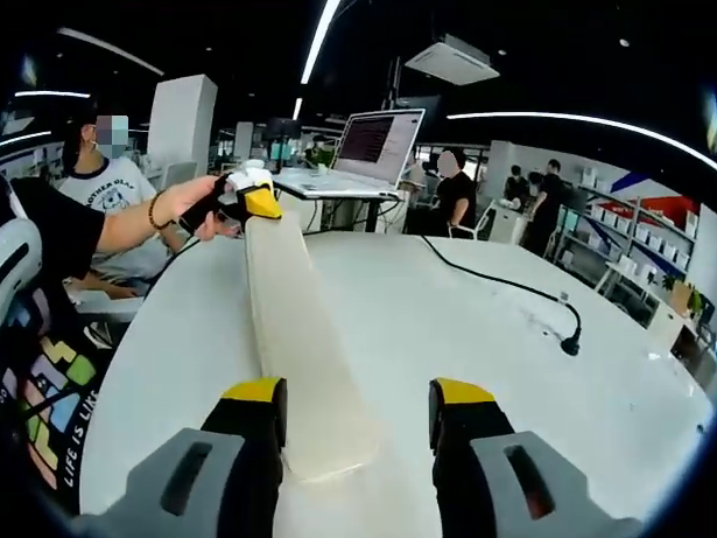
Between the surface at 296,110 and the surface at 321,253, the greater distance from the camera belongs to the surface at 296,110.
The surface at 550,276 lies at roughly 60.1 cm from the camera.
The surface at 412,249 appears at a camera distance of 58.8 cm.
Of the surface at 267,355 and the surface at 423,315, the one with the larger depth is the surface at 423,315.
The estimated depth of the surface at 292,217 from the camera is 23.6 cm.
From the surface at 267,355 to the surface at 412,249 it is 50.2 cm.
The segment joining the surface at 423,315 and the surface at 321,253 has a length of 23.8 cm.
